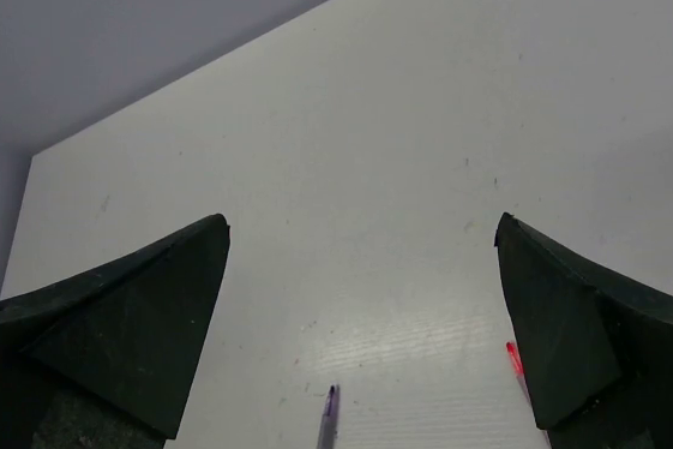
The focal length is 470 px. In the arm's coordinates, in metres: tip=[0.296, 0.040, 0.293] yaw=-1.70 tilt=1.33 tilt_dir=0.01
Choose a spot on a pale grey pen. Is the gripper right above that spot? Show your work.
Pale grey pen: at (328, 429)
Spot straight below the gripper: (545, 320)
Error right in the picture ≈ -0.203 m
Error up in the picture ≈ -0.087 m
Picture right, in the arm's axes = (cos(yaw), sin(yaw)) = (cos(-1.70), sin(-1.70)) = (-0.129, -0.992)
Picture up, in the arm's axes = (-sin(yaw), cos(yaw)) = (0.992, -0.129)
Move = error right * picture right + error up * picture up = -0.203 * (-0.129, -0.992) + (-0.087) * (0.992, -0.129) = (-0.060, 0.213) m
Target = tip + move = (0.296, 0.040) + (-0.060, 0.213) = (0.236, 0.253) m
Length of the move = sqrt((-0.060)^2 + 0.213^2) = 0.221 m
Lined up (within 0.02 m)? 0.221 >= 0.02, so no
